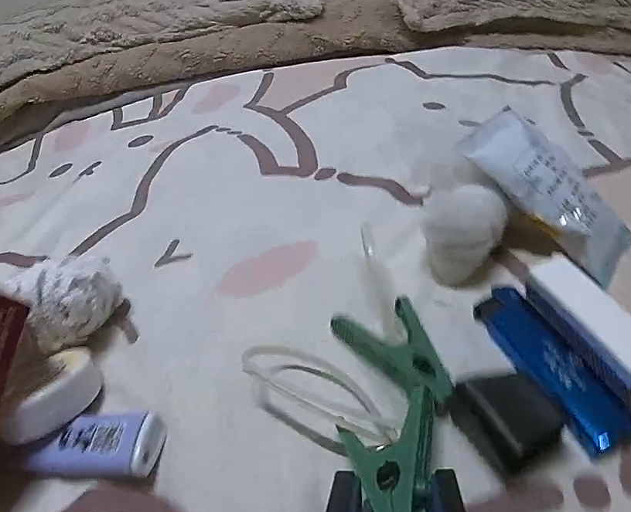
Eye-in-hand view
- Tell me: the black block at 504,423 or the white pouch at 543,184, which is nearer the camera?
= black block
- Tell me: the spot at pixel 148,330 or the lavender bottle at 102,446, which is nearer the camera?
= lavender bottle at 102,446
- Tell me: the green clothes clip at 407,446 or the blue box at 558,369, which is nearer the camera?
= green clothes clip
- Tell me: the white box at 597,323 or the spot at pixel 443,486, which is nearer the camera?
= spot at pixel 443,486
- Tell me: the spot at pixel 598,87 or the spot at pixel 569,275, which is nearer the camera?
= spot at pixel 569,275
